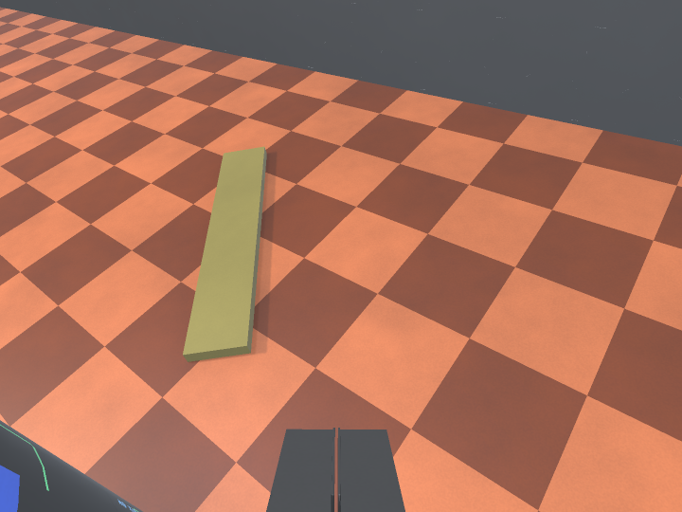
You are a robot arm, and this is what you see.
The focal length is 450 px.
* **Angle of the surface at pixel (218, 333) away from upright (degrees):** 90 degrees
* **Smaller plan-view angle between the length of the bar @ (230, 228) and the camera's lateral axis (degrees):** 86 degrees
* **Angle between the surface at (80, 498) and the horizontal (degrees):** 90 degrees
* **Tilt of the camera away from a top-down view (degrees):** 45 degrees
